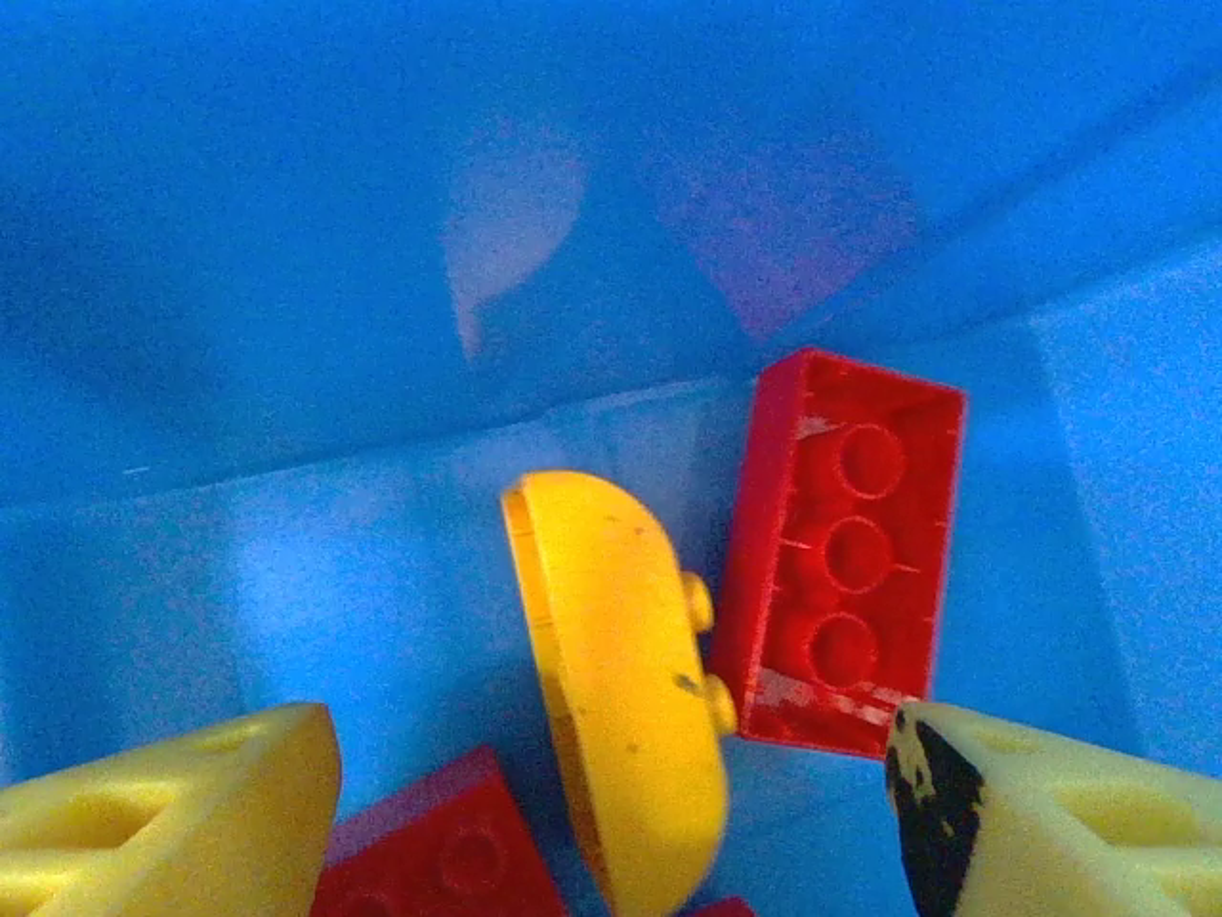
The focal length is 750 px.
> Guess the length of the upturned red brick located at (850, 553). Measure in millimeters. Leave out the unit.
63
> The upturned red brick located at (850, 553) less wide than 50 millimeters?
yes
> Which sits closer to the camera, the rounded yellow brick located at (611, 669) or the upturned red brick located at (850, 553), in this frame?
rounded yellow brick
